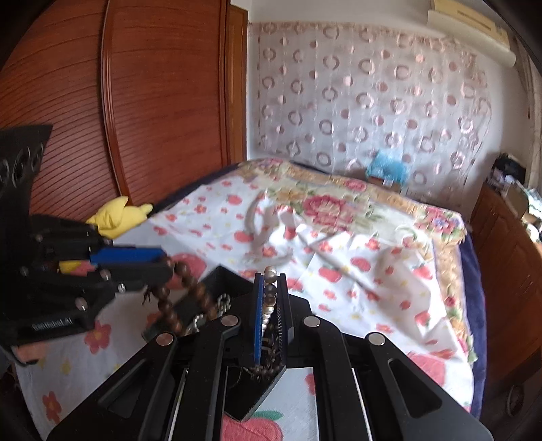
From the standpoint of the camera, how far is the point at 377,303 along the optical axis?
1.740ft

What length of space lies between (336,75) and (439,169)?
1199mm

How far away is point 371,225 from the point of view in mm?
872

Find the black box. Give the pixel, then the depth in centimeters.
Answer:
(217, 278), 23.7 centimeters

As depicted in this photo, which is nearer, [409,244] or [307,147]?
[409,244]

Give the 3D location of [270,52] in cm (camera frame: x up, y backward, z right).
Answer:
(172.3, -149.6, 0.3)

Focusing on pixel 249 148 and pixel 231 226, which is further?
pixel 249 148

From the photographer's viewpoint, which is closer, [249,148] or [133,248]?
[133,248]

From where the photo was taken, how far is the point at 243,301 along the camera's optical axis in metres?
0.097

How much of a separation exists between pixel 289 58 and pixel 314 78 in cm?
32.9

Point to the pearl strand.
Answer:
[270,282]

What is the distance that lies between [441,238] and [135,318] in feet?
3.878

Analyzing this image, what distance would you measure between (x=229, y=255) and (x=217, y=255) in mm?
43

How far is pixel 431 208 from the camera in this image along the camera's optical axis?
945 mm

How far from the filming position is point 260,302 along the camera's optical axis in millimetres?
94

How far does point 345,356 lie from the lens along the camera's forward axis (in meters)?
0.058

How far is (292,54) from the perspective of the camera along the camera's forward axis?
1.428m

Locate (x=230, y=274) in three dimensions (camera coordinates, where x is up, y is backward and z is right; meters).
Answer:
(-0.052, -0.230, -0.045)

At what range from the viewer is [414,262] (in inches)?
22.20
